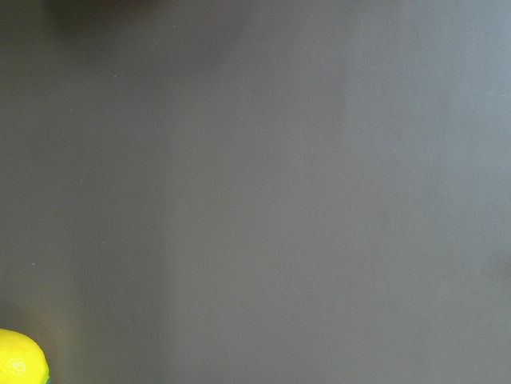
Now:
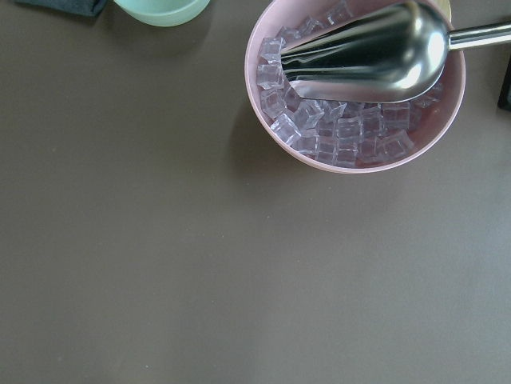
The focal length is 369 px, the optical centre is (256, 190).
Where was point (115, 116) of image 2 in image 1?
out of view
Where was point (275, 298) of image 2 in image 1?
[146, 160]
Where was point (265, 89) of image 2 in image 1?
out of view
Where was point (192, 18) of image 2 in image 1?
out of view
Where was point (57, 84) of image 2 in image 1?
out of view
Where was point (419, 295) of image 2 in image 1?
[291, 117]
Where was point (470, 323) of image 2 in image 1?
[345, 131]
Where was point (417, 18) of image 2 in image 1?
out of view
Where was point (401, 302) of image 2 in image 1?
[274, 128]
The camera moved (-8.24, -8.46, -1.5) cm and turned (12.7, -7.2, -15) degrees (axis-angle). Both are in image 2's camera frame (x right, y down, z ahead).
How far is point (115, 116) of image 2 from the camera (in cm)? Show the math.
Match in image 1: out of view, so can't triangulate
Depth by eye ≈ 43.6 cm
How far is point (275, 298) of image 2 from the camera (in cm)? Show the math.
Match in image 1: (146, 160)
Lens distortion: small
Corrected for the turn = (146, 160) rotated by (-12.7, 7.2, 15) degrees = (195, 220)
Shift in x = 195 - 275 = -80 px
Pixels from centre = 195 - 256 = -61 px
Depth = (focal length · move right - pixels from centre · move ahead) / shift = (369 · (-8.24) - (-61) · (-1.5)) / (-80) = (-3040.56 - 91.5) / (-80) = -3132.06 / (-80) = 39.2 cm
